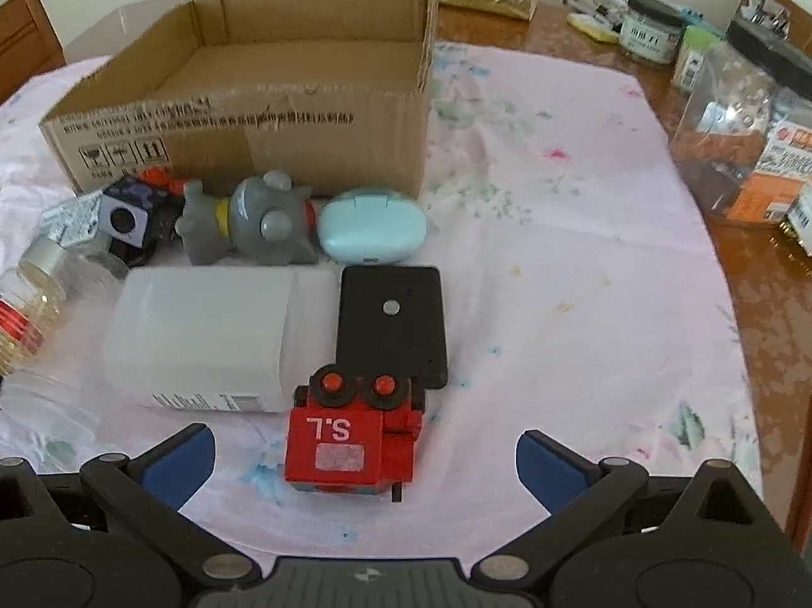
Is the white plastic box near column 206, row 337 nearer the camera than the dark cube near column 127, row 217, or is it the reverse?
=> white plastic box
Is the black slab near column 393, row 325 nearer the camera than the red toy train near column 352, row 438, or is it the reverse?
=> red toy train
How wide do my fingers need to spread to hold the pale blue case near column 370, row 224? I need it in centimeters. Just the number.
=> 5.9
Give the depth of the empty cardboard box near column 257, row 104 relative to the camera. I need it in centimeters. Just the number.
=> 22.5
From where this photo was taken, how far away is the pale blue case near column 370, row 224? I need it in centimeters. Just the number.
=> 24.2
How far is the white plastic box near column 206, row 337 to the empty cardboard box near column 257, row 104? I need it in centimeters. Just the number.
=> 12.8
